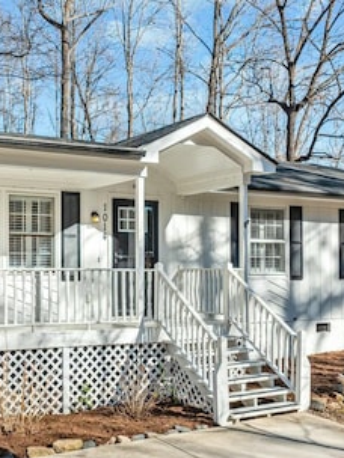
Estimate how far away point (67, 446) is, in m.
5.996
